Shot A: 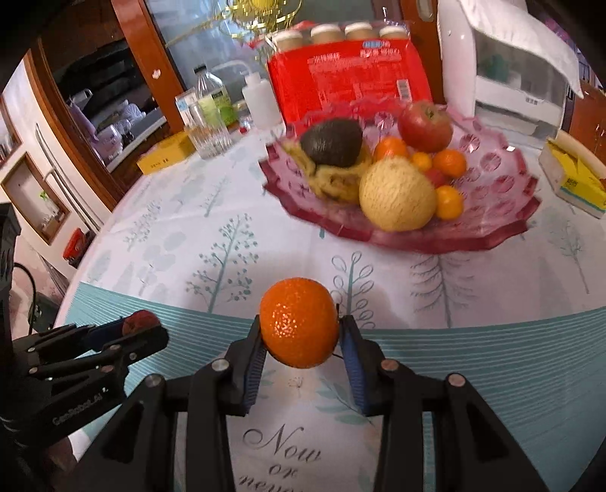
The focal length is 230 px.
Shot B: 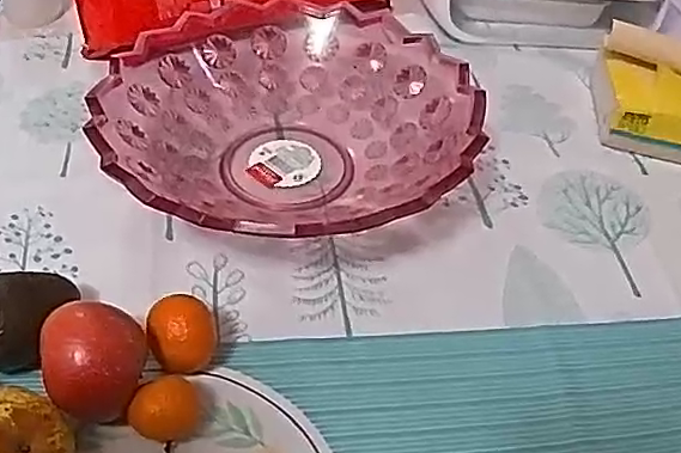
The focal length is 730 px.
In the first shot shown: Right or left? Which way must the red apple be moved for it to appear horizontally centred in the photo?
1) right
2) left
2)
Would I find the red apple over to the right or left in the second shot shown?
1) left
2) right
1)
